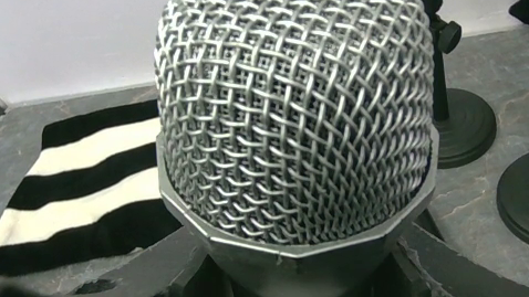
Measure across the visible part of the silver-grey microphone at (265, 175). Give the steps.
Real size ≈ 4.8 cm
Opposite edges: (160, 177), (435, 173)
Size in the image = √((435 - 160)² + (177 - 173)²) = 275 px
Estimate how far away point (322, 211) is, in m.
0.074
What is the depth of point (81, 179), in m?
0.626
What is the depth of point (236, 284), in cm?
9.6
